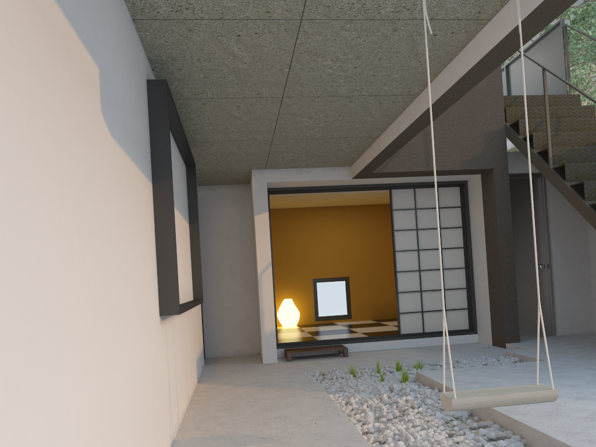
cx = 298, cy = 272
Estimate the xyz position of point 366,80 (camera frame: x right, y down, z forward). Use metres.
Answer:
(0.45, -1.26, 3.36)

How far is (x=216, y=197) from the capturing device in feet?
21.5

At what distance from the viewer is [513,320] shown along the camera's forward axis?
580 cm

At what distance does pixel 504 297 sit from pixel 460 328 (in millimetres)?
900

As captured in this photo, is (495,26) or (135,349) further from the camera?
(495,26)

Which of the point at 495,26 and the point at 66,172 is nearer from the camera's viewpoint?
the point at 66,172

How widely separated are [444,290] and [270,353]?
7.84 ft

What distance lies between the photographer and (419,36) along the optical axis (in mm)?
2791

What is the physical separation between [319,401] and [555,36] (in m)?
5.88

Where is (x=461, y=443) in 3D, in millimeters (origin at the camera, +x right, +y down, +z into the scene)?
(872, 914, 2736)

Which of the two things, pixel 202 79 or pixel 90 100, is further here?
pixel 202 79

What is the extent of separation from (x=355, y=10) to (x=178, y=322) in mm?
2254

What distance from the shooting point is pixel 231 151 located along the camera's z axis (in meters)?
4.95

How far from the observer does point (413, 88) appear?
3.56 metres

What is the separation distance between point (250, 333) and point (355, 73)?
401cm

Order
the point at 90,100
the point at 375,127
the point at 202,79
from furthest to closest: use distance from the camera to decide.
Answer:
the point at 375,127 → the point at 202,79 → the point at 90,100

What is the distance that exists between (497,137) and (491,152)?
0.19 m

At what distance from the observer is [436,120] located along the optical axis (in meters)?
5.75

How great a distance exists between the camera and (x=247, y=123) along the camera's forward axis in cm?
412

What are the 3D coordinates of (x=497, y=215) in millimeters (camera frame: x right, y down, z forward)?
(2251, -644, 5803)

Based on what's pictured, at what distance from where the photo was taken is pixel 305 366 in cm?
537

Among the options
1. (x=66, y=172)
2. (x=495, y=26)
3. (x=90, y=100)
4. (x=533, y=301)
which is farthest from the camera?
(x=533, y=301)

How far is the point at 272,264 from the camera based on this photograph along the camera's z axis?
6.25 m
